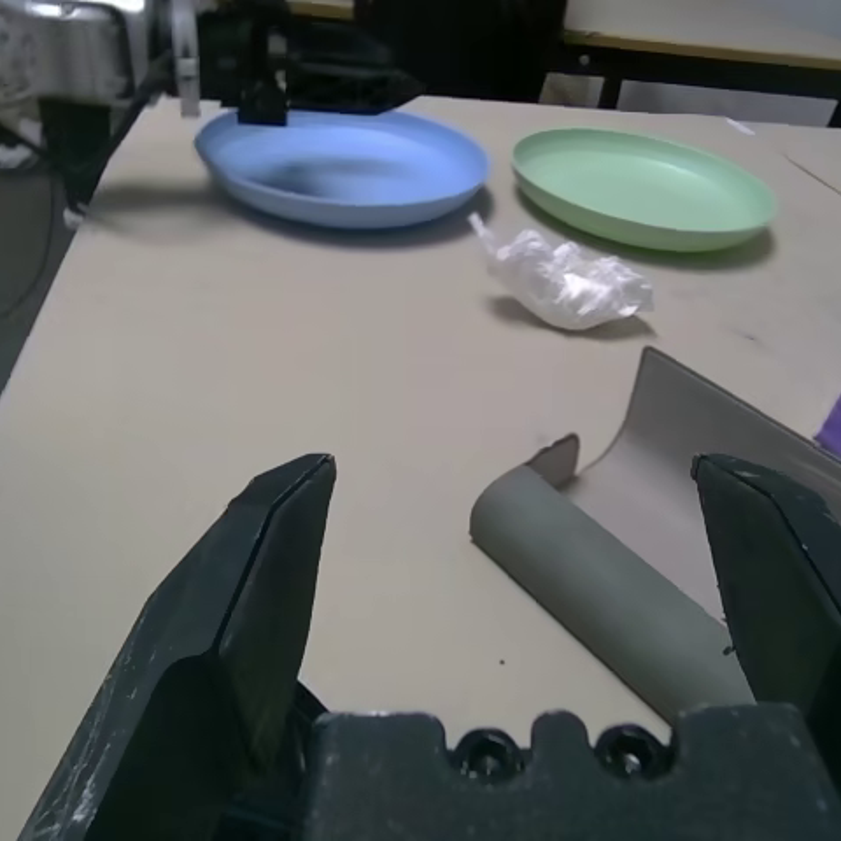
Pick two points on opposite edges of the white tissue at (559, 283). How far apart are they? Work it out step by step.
Real size: about 8.5 cm
Edges: (489, 260), (644, 311)
Size in pixels = sqrt((644 - 489)^2 + (311 - 260)^2) = 163 px
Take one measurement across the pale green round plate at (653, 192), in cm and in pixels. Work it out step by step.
Real size: about 18.3 cm
Edges: (515, 165), (772, 217)
Size in pixels = sqrt((772 - 515)^2 + (217 - 165)^2) = 262 px
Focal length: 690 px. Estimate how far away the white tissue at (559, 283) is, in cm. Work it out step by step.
Distance from the camera = focal length * real size / size in pixels = 690 * 8.5 / 163 = 36.0 cm
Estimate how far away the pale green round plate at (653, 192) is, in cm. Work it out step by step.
Distance from the camera = focal length * real size / size in pixels = 690 * 18.3 / 262 = 48.2 cm
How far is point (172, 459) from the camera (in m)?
0.247
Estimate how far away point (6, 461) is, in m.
0.233
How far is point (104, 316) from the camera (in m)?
0.309
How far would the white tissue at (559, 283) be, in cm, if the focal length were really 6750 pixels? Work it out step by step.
Distance from the camera = focal length * real size / size in pixels = 6750 * 8.5 / 163 = 352.0 cm
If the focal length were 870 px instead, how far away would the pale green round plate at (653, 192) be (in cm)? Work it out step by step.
Distance from the camera = focal length * real size / size in pixels = 870 * 18.3 / 262 = 60.8 cm
